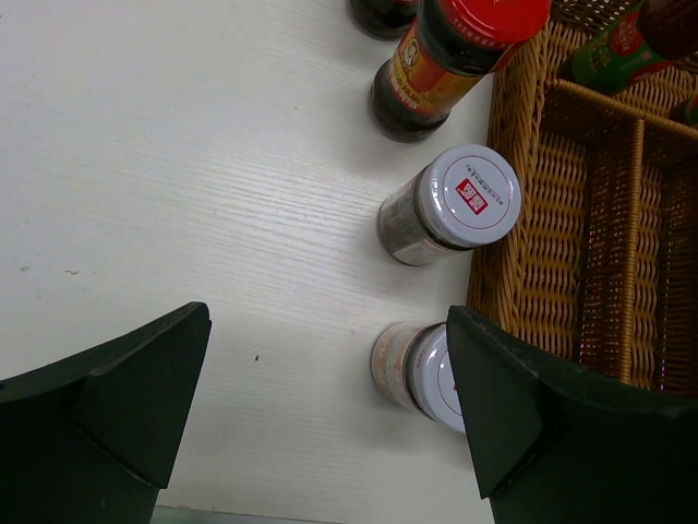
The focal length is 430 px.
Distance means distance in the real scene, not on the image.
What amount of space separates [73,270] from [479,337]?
27.1cm

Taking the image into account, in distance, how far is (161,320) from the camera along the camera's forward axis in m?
0.125

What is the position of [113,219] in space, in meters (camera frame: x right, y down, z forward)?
(-0.154, -0.031, 0.290)

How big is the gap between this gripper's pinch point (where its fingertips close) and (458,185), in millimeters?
137

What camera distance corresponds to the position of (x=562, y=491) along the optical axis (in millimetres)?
71

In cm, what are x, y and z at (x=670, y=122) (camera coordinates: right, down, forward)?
(26.3, -11.4, 33.7)

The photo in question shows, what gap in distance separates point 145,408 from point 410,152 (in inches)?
11.58

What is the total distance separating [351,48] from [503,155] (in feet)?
0.491

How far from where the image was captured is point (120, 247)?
288 mm

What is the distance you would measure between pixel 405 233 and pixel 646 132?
23.7 cm

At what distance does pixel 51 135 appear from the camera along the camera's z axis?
0.943 feet

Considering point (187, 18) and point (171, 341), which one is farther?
point (187, 18)

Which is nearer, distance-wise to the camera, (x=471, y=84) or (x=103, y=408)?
(x=103, y=408)

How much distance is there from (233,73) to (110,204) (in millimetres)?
132

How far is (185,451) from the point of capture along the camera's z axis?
0.282 metres

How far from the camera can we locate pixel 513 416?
0.298 feet

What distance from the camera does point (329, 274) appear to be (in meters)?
0.319

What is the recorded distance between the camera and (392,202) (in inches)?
11.95

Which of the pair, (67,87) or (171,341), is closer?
(171,341)

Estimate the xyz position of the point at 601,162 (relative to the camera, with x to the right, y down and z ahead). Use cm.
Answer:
(22.5, -9.0, 36.5)

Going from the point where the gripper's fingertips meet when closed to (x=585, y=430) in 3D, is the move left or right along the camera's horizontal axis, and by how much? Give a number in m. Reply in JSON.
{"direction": "right", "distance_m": 0.042}

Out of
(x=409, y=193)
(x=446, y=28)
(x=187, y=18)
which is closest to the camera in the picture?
(x=446, y=28)

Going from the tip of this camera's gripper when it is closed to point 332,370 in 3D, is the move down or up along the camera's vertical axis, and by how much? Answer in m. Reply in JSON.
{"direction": "down", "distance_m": 0.059}

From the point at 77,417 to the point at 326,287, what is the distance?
24.2 cm

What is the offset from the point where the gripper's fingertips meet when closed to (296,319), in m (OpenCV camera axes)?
(-0.027, 0.022, 0.160)

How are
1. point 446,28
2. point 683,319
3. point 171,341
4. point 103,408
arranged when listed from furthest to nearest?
point 683,319 > point 446,28 > point 171,341 > point 103,408

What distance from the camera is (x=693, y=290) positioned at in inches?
13.82
